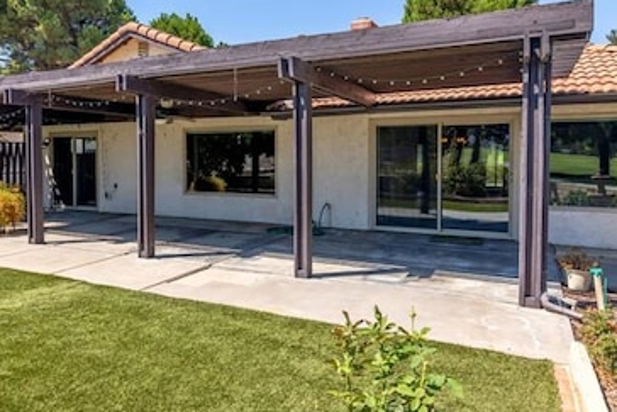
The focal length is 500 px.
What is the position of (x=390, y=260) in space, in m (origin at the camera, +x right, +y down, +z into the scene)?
(1.43, 0.97, 9.37)

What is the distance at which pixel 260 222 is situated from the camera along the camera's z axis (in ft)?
45.8

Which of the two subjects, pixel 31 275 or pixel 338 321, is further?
pixel 31 275

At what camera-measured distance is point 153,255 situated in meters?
9.14

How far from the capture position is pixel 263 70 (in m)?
8.37

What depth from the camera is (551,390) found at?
14.2 ft

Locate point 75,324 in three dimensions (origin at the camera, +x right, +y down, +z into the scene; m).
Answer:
(-2.68, 1.36, 5.49)

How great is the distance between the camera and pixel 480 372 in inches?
182

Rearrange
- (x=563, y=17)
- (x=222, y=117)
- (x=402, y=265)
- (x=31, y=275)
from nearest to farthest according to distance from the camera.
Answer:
1. (x=563, y=17)
2. (x=31, y=275)
3. (x=402, y=265)
4. (x=222, y=117)

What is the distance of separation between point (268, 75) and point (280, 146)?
4859 mm

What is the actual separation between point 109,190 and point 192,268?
29.3 ft

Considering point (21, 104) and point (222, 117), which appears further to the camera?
point (222, 117)

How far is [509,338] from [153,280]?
4.88 meters

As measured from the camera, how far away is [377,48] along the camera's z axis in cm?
675

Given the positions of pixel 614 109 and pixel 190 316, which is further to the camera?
pixel 614 109

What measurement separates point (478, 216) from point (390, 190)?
80.0 inches

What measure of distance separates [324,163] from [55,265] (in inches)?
275

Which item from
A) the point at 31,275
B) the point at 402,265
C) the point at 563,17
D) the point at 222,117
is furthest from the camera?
the point at 222,117

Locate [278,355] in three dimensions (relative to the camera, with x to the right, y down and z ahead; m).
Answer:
(-0.31, 1.42, 4.85)

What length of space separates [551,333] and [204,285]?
14.4 ft

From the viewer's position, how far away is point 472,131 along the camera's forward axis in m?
11.7

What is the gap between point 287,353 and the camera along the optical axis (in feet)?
16.1

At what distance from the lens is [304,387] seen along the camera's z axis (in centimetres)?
420
